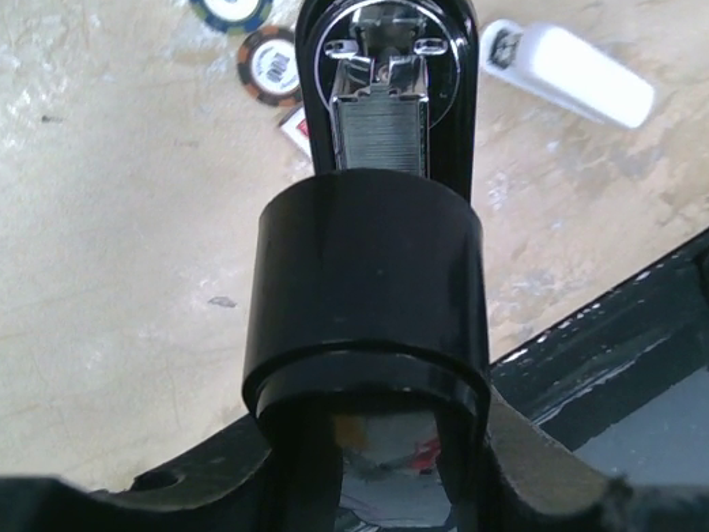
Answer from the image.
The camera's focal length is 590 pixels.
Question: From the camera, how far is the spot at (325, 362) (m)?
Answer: 0.089

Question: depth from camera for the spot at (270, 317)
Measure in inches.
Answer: 3.8

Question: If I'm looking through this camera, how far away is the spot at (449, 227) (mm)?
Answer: 104

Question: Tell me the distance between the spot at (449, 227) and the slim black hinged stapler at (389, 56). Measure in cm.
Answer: 3.5

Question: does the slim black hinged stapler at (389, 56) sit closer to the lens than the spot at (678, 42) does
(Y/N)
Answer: Y

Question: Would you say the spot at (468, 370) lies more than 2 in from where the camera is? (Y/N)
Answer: Y

